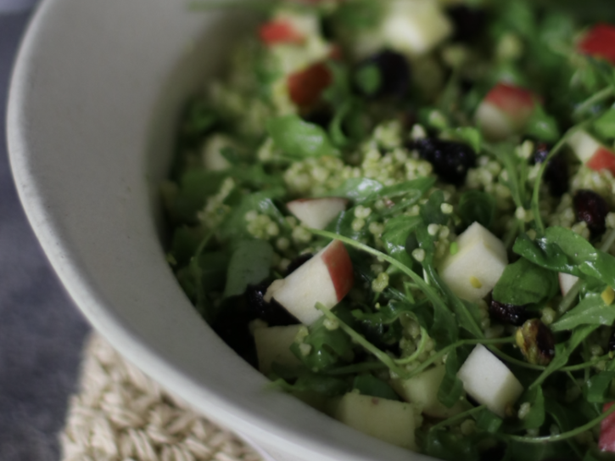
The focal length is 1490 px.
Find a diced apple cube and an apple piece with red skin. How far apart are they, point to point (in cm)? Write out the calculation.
Diced apple cube: at (381, 418), depth: about 32.0 cm
Apple piece with red skin: at (315, 283), depth: about 34.0 cm
Gap across the image: about 3.1 cm
Depth gap = 34.0 - 32.0 = 2.0 cm
Distance = sqrt(gap across the image^2 + depth gap^2) = sqrt(3.1^2 + 2.0^2) = 3.7 cm
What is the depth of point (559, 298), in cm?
34.2
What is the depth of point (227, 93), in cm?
41.1
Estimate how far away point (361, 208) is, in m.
0.349
